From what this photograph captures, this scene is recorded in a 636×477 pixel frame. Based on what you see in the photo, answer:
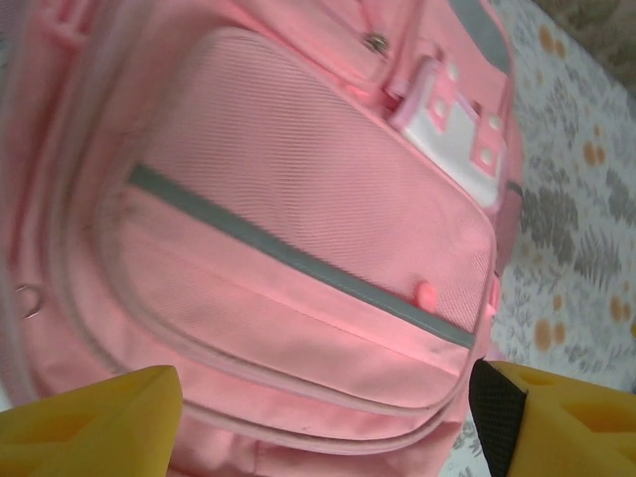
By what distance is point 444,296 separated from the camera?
0.235 m

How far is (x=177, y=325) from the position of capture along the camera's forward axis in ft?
0.522

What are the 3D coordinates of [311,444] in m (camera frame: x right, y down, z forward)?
(-0.005, 0.105, 0.196)

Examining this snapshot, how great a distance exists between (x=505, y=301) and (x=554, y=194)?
0.186m

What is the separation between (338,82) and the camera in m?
0.210

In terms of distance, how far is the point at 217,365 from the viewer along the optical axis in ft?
0.543

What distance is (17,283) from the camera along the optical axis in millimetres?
158

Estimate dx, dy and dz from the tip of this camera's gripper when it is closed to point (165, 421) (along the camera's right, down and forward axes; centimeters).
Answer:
(-3.7, 0.7, -0.8)

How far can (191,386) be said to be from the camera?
0.172 meters

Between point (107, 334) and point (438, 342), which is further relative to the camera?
point (438, 342)

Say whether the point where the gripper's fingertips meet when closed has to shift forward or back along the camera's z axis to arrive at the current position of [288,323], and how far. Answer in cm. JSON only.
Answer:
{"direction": "forward", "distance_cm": 8.9}

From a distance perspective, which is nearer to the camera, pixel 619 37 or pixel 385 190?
pixel 385 190

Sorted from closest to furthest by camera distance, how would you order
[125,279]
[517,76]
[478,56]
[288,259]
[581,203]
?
[125,279]
[288,259]
[478,56]
[517,76]
[581,203]

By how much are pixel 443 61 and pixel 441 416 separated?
233 mm

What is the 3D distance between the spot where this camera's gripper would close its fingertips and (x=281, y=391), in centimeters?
10.4

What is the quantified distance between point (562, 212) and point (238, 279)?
0.504 meters

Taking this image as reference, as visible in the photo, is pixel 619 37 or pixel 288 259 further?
pixel 619 37

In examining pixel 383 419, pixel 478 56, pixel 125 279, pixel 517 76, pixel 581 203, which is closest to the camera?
pixel 125 279

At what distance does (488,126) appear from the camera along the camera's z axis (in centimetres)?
29.0

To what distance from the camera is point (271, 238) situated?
18.4 cm

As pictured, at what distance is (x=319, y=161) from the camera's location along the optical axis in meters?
0.201

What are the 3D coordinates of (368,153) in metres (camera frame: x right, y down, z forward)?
(0.026, -0.048, 0.216)

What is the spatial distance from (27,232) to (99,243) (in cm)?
4.1

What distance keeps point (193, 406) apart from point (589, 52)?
765 mm

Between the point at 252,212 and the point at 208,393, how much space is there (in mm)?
85

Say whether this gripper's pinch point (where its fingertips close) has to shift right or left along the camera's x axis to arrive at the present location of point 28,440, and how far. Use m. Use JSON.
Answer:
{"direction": "left", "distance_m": 0.051}

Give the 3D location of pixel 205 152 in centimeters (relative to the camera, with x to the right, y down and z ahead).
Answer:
(-5.1, -3.8, 17.0)
